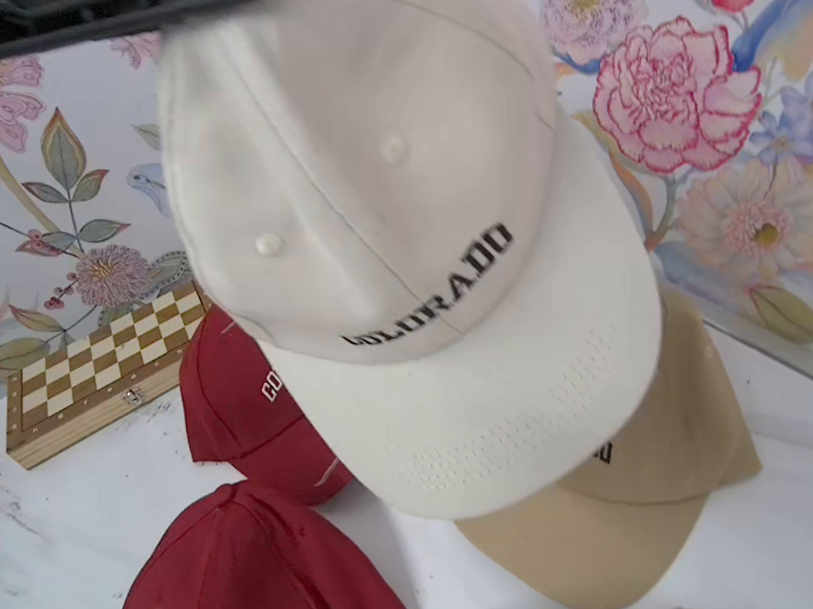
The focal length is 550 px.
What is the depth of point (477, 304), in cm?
20.2
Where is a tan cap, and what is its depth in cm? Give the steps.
Pixel: (589, 540)
Edge pixels: (528, 584), (723, 366)
Apparent size = √((723 - 528)² + (584 - 366)²) = 292 px
Real size ≈ 19.6 cm
Depth = focal length · real size / apparent size = 550 · 19.6 / 292 = 36.9 cm
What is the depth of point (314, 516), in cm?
37.9
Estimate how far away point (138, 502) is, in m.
0.514
